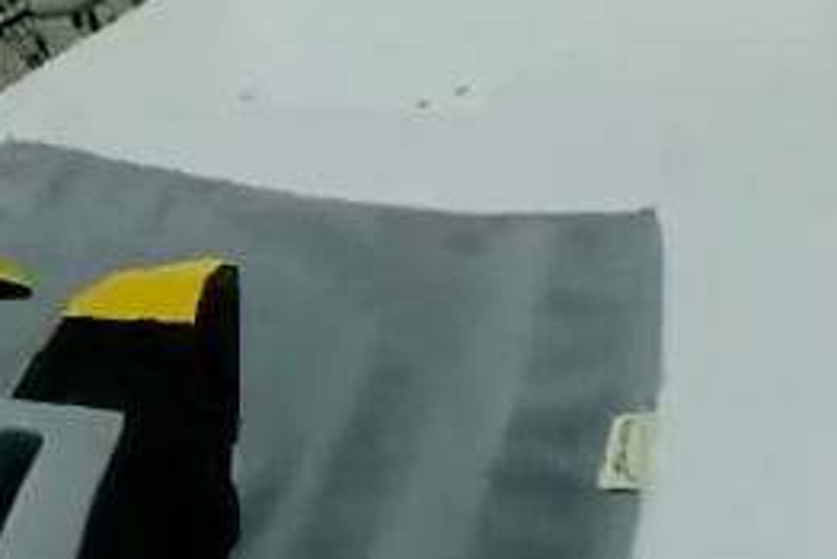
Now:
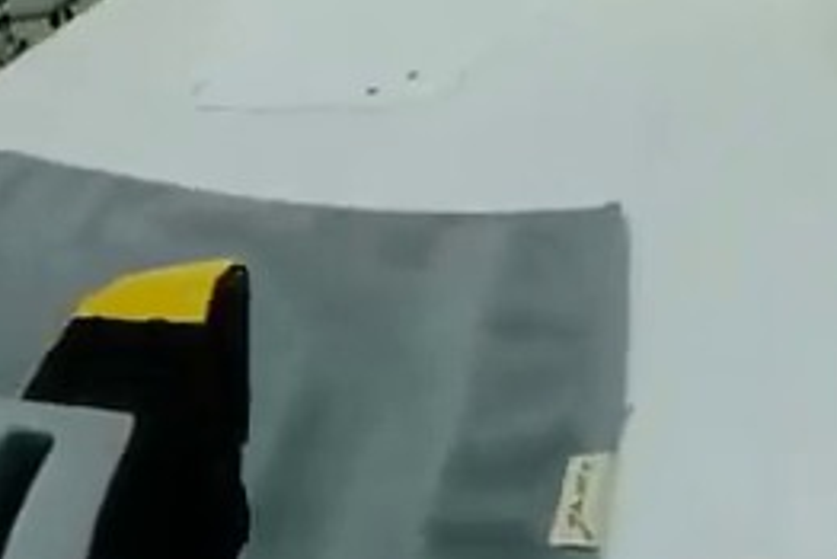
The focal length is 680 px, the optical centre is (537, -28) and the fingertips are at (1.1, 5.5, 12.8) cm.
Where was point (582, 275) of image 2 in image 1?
[621, 267]
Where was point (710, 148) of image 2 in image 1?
[731, 164]
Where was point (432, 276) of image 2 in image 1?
[488, 266]
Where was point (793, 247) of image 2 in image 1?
[803, 252]
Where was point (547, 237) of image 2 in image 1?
[590, 236]
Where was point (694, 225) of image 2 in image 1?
[717, 229]
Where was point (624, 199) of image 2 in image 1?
[657, 206]
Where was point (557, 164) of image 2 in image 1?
[591, 171]
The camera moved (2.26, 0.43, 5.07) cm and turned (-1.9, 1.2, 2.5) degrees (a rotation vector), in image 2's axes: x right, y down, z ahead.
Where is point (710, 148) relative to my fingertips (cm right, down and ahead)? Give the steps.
Match in image 1: (731, 164)
Lens distortion: too large to triangulate
Depth by eye ≈ 36.2 cm
Right of the camera ≈ 9.7 cm
Down from the camera ≈ 9.8 cm
Offset = (right, down, depth) - fingertips = (9.7, 9.8, 36.2) - (1.1, 5.5, 12.8) = (8.6, 4.3, 23.4) cm
If I closed now, would that point be between the fingertips? no
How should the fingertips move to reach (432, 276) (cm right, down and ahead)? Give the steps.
Match in image 1: (488, 266)
Lens distortion: too large to triangulate
Depth by eye ≈ 31.0 cm
Right of the camera ≈ -5.2 cm
Down from the camera ≈ 15.1 cm
Offset = (right, down, depth) - fingertips = (-5.2, 15.1, 31.0) - (1.1, 5.5, 12.8) = (-6.3, 9.6, 18.2) cm
If I closed now, would that point be between the fingertips? no
